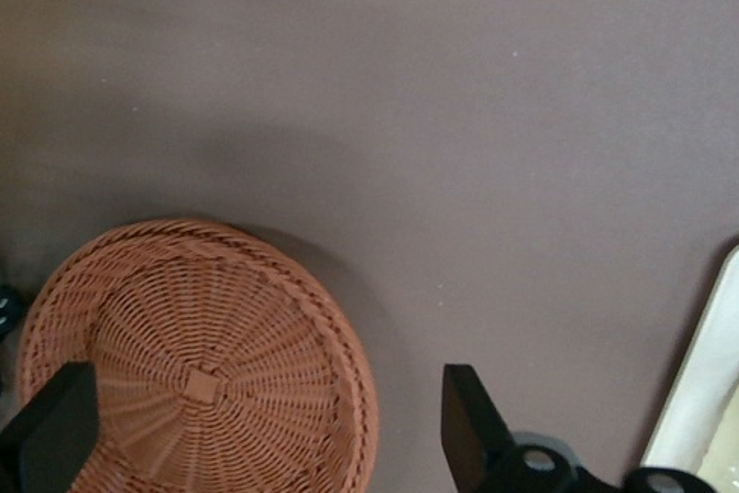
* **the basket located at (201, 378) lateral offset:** Left 8.3 cm.
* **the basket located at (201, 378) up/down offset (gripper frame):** Down 16.3 cm.
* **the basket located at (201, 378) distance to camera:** 48.5 cm.
